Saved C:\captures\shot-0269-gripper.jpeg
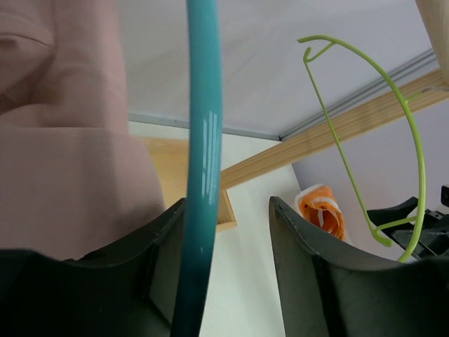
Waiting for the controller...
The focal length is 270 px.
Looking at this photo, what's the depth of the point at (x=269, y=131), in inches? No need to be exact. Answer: About 43 inches.
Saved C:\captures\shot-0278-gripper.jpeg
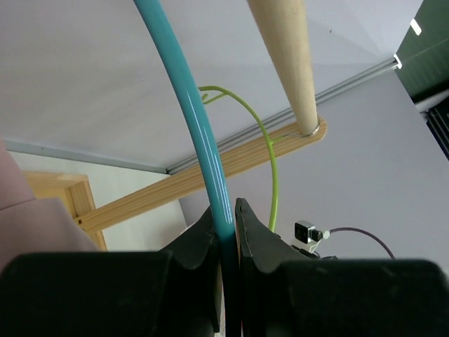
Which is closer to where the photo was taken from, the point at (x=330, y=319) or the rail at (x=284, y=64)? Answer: the point at (x=330, y=319)
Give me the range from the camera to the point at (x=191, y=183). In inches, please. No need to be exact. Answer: 21 inches from the camera.
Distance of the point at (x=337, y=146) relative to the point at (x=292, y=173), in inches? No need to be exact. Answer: roughly 7 inches
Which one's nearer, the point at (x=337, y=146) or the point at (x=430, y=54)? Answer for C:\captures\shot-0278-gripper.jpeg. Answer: Closer: the point at (x=337, y=146)
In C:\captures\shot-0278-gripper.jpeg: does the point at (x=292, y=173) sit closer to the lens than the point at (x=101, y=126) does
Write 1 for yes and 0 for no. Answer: 0
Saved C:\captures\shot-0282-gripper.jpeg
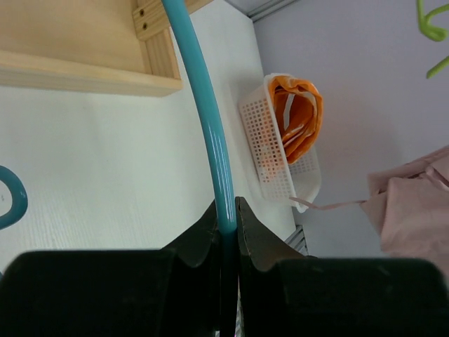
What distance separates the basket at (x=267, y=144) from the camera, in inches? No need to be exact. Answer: It's roughly 26 inches from the lens.
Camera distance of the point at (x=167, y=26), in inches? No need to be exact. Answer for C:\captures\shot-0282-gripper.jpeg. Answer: 17 inches.
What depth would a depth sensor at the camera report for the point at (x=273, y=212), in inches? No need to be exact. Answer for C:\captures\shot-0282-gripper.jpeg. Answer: Depth: 31 inches.
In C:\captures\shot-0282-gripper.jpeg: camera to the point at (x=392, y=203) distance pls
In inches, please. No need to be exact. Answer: 18 inches from the camera.
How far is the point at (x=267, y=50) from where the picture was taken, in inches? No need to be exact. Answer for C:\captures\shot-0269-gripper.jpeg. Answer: It's roughly 24 inches from the lens.
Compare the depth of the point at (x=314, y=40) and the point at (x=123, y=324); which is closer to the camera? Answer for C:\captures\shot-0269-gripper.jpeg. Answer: The closer one is the point at (x=123, y=324).
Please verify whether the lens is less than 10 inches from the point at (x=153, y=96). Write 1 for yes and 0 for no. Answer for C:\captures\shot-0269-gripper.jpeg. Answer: 0
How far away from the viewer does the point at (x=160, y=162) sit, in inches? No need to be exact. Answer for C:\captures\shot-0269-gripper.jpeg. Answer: I'd estimate 26 inches.
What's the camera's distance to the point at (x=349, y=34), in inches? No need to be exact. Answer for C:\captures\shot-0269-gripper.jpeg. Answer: It's roughly 26 inches from the lens.
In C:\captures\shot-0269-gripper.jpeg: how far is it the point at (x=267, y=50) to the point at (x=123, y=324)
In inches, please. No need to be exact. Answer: Around 25 inches.
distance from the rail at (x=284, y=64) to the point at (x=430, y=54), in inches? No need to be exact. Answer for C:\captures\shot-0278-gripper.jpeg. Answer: Somewhere around 99 inches.
